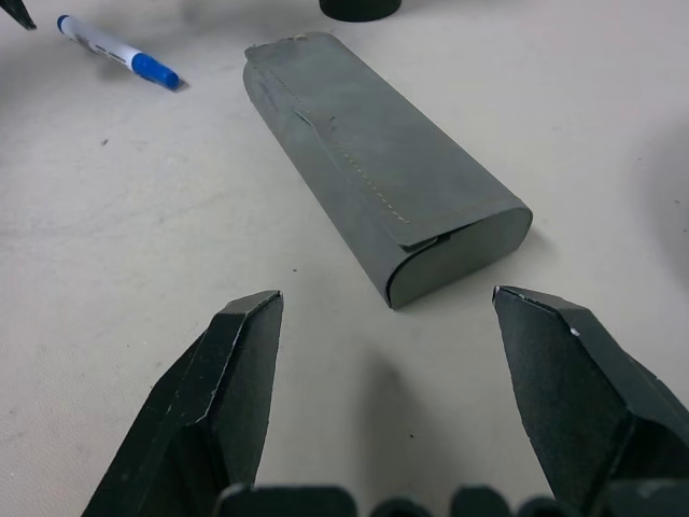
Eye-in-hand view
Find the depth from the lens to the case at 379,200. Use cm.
14.4 centimeters
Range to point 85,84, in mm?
272 millimeters
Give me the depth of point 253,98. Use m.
0.229 meters
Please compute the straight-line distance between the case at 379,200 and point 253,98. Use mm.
123 millimeters
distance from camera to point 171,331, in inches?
6.0 inches
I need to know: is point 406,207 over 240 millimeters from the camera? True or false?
false
